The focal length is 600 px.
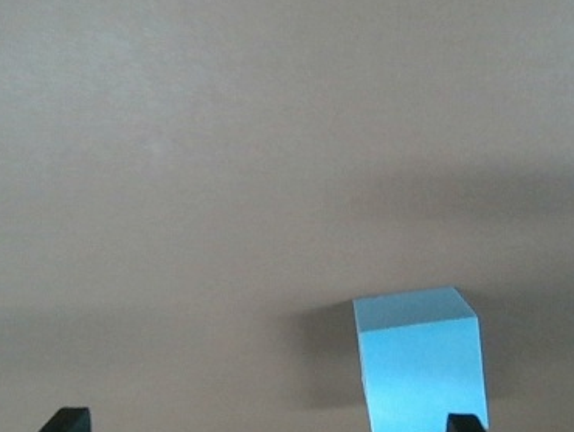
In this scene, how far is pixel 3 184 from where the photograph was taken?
14.33 inches

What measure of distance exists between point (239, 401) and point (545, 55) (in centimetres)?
27.4

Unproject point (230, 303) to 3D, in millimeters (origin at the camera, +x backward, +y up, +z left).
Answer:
(-366, -53, 34)

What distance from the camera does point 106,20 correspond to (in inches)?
13.71

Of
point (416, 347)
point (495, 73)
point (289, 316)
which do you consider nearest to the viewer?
point (416, 347)

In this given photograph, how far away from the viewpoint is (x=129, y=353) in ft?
1.225

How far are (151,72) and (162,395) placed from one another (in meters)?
0.196

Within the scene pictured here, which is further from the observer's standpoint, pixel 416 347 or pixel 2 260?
pixel 2 260

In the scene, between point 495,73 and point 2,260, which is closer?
point 495,73

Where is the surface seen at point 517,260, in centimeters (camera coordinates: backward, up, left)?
(-35.3, -2.6, -13.7)

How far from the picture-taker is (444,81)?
342 mm

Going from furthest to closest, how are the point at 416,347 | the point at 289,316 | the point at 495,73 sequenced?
the point at 289,316, the point at 495,73, the point at 416,347

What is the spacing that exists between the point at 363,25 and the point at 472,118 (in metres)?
0.082

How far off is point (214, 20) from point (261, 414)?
0.237 metres

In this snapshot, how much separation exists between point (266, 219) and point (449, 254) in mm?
111

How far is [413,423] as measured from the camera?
30.9 centimetres

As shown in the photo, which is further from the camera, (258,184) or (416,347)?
(258,184)

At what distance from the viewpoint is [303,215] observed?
35.7cm

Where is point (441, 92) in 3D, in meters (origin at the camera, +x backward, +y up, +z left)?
(-0.343, 0.071, -0.089)

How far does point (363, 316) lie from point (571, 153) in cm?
15.4

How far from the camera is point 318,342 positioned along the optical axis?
366 millimetres

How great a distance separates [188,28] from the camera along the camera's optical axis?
13.63 inches

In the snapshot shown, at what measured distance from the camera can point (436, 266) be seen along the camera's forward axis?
356 millimetres
